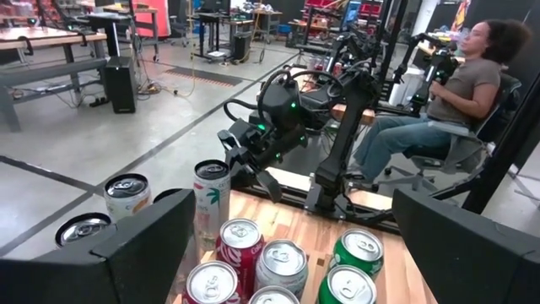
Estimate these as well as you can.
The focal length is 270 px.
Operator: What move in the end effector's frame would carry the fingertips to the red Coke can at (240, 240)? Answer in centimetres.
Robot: left by 5.1, down by 16.8, forward by 19.5
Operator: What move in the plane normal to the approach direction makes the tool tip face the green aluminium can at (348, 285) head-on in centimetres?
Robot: right by 7.5, down by 18.9
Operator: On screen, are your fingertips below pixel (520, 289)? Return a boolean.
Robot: false
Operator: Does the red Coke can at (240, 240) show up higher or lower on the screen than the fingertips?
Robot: lower
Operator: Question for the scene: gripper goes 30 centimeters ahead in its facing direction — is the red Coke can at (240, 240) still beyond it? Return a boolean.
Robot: false
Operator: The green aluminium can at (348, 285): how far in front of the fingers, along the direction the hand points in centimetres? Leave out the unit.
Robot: 14.2
